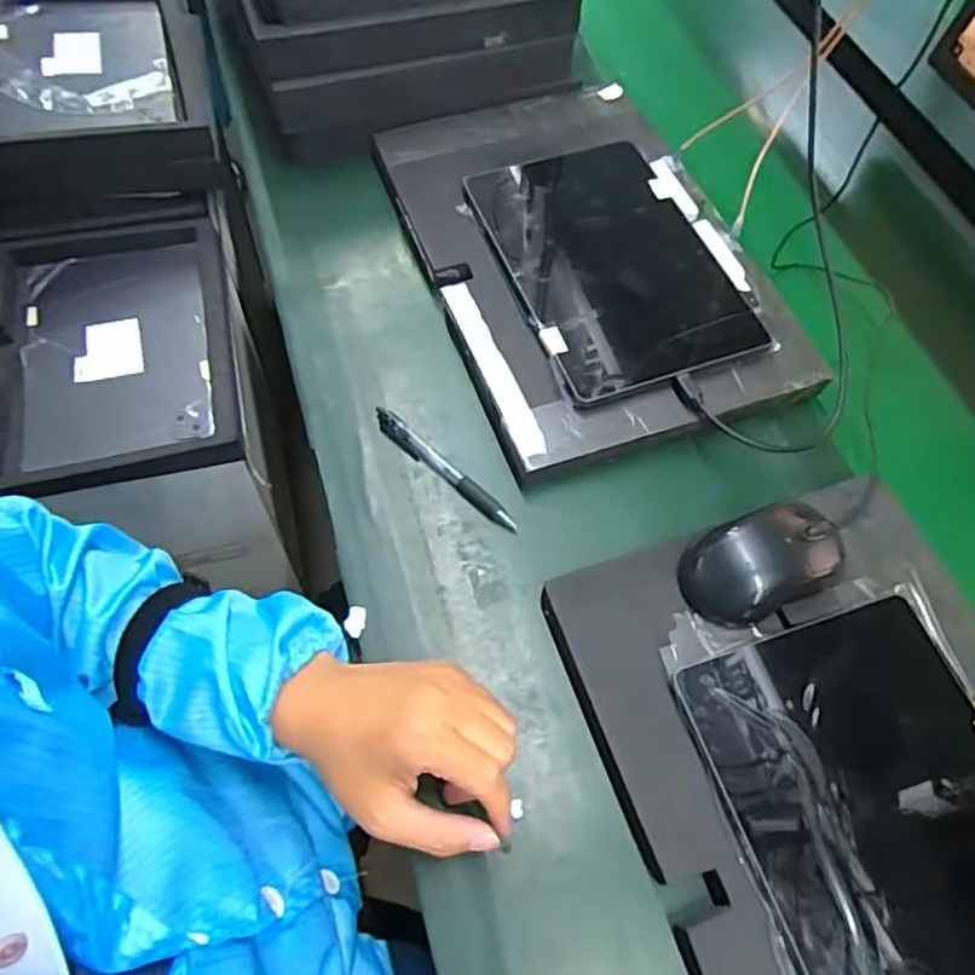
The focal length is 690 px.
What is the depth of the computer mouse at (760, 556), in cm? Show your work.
Opposite edges: (685, 603), (834, 523)
Actual span parallel to the image plane ≈ 11.0 cm
Apparent span = √((834 − 685)² + (603 − 523)²) = 169 px
Distance = focal length × actual span / apparent span = 690 × 11.0 / 169 = 44.9 cm
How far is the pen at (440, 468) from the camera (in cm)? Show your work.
Opposite edges: (376, 413), (517, 532)
Actual span parallel to the image plane ≈ 13.8 cm
Apparent span = √((517 − 376)² + (532 − 413)²) = 185 px
Distance = focal length × actual span / apparent span = 690 × 13.8 / 185 = 51.5 cm
